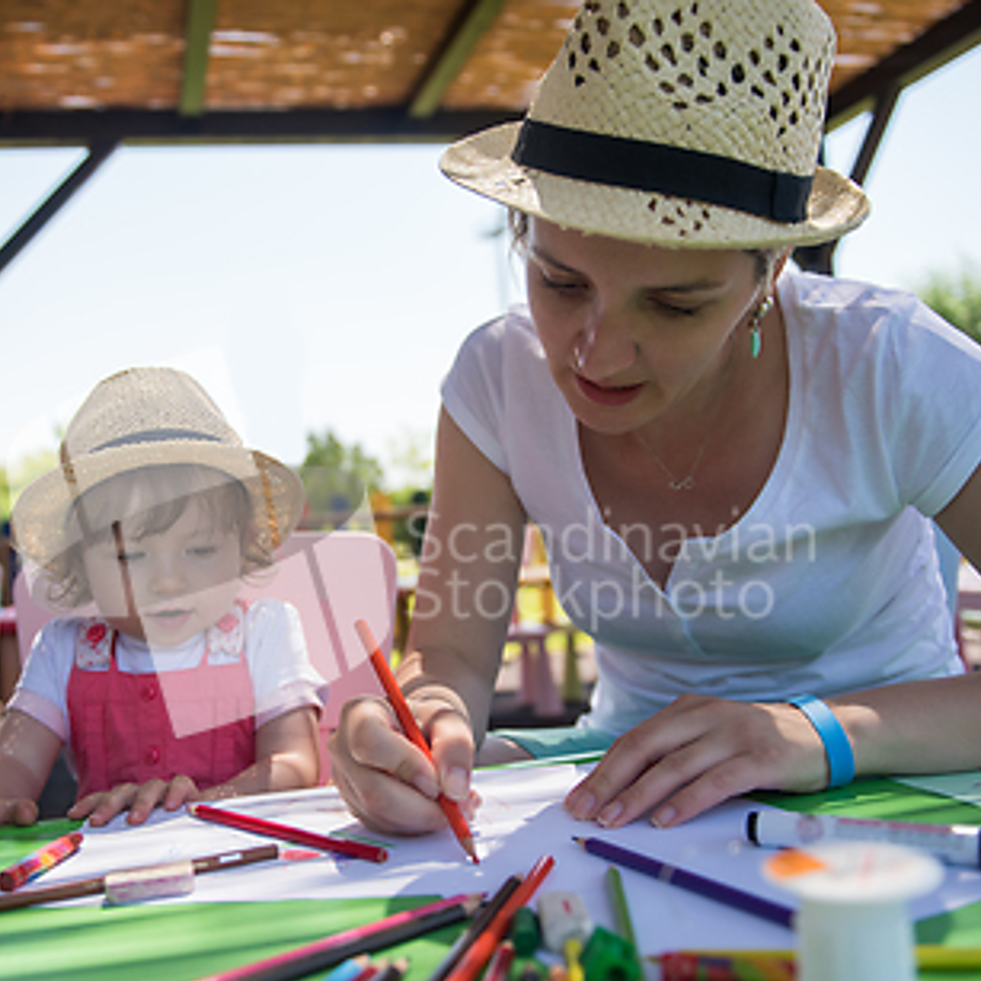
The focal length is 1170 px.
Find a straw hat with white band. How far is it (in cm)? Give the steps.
Location: (151, 442)
Opposite edges: (30, 484), (289, 468)
Size in pixels = √((289 − 30)² + (484 − 468)²) = 259 px
Physical size ≈ 19.1 cm
Depth = focal length × physical size / size in pixels = 1170 × 19.1 / 259 = 86.3 cm
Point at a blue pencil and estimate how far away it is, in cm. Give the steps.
Location: (691, 880)
Opposite edges: (576, 838), (794, 921)
Size in pixels = √((794 − 576)² + (921 − 838)²) = 233 px
Physical size ≈ 9.6 cm
Depth = focal length × physical size / size in pixels = 1170 × 9.6 / 233 = 48.2 cm
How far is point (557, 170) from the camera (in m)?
0.69
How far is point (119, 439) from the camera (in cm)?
85.6
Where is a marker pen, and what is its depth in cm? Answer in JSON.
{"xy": [925, 838], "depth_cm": 52.4}
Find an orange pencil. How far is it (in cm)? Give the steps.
Location: (413, 736)
Opposite edges: (359, 621), (477, 861)
Size in pixels = √((477 − 359)² + (861 − 621)²) = 267 px
Physical size ≈ 14.0 cm
Depth = focal length × physical size / size in pixels = 1170 × 14.0 / 267 = 61.3 cm
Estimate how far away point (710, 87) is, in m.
0.65
